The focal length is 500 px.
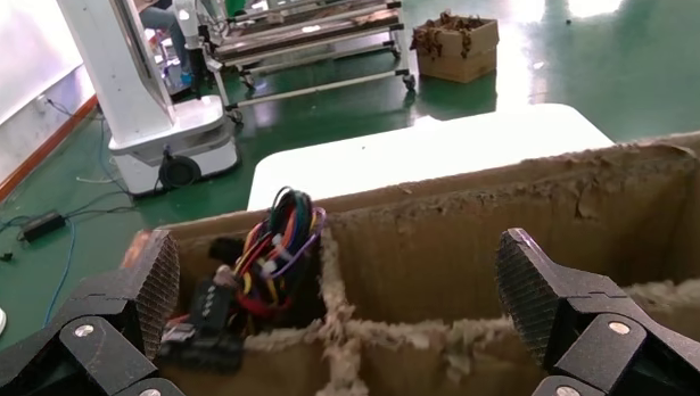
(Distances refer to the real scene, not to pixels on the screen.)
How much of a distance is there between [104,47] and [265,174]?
166.5 cm

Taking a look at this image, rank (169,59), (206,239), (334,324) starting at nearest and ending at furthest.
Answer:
(334,324) < (206,239) < (169,59)

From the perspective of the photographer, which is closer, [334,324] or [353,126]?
[334,324]

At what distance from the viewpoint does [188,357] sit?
8.38 inches

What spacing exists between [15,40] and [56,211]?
154.2 cm

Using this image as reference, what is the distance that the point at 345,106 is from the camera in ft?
9.875

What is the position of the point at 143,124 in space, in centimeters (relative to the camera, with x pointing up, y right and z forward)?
(35.8, -100.4, 234.3)

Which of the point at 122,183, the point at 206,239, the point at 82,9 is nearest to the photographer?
the point at 206,239

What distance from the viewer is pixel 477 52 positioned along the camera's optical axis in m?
2.919

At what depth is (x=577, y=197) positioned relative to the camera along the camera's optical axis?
272mm

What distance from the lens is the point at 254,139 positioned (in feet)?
9.422

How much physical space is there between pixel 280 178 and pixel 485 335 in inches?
27.20

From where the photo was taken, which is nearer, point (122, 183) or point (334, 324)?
point (334, 324)

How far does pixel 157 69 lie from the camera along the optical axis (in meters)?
2.405

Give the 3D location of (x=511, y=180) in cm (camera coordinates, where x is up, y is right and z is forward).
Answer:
(0.9, 8.3, 26.8)

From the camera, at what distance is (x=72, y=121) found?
152.87 inches

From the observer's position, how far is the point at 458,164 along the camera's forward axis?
82.0 cm

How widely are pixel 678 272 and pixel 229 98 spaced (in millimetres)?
3464

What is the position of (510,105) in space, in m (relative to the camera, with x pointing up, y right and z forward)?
(0.477, 0.820, 2.675)

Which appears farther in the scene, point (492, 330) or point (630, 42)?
point (630, 42)

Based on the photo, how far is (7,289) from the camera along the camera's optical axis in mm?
2044

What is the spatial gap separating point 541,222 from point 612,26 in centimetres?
360.6

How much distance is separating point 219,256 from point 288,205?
58mm
